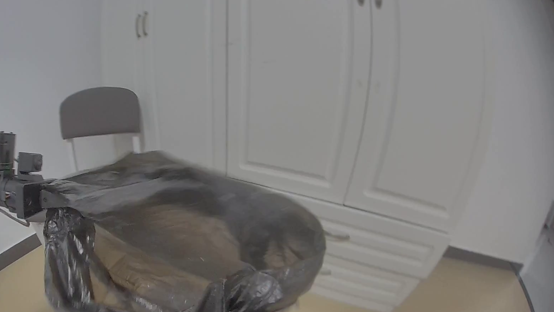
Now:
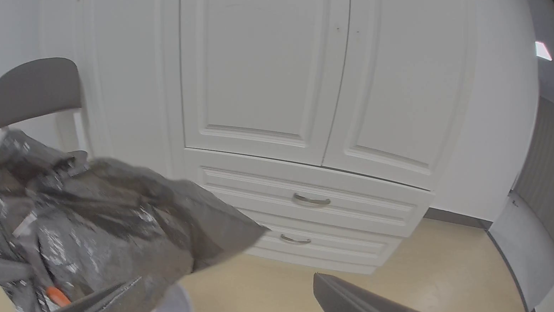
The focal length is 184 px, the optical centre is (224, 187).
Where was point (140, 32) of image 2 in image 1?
[194, 77]
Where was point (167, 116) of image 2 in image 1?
[213, 151]
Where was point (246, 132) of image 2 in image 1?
[279, 170]
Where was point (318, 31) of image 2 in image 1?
[343, 86]
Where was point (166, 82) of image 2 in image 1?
[215, 122]
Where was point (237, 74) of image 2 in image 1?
[273, 122]
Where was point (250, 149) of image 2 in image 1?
[282, 185]
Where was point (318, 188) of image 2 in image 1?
[339, 224]
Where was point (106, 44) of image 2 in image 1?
[165, 83]
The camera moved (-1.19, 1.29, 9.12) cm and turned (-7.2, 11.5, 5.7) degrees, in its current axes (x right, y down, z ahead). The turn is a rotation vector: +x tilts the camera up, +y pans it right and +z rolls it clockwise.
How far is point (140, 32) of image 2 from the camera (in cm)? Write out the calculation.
In image 1: (194, 77)
Lens distortion: too large to triangulate
Depth by eye ≈ 39.2 cm
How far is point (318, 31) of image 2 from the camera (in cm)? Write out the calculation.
In image 1: (343, 86)
Lens distortion: too large to triangulate
Depth by eye ≈ 29.8 cm
